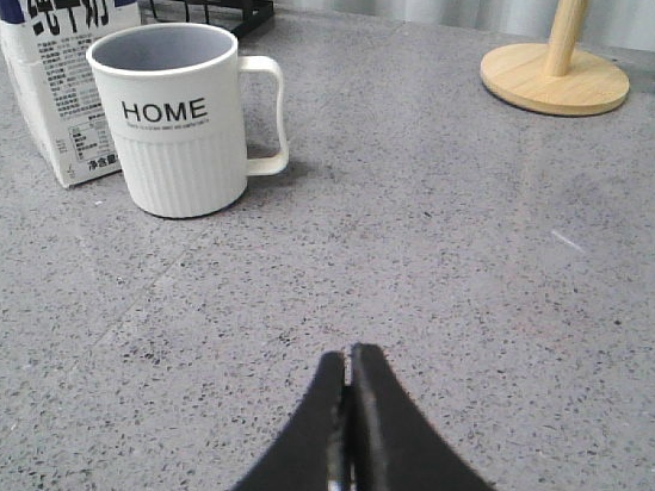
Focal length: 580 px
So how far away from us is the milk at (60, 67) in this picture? Approximately 34.5 cm.
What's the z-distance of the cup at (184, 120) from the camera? Approximately 31.8 cm.
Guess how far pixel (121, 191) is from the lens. Approximately 39.0 cm.
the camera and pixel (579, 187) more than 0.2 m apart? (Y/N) Y.
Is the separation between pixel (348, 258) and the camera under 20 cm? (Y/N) N.
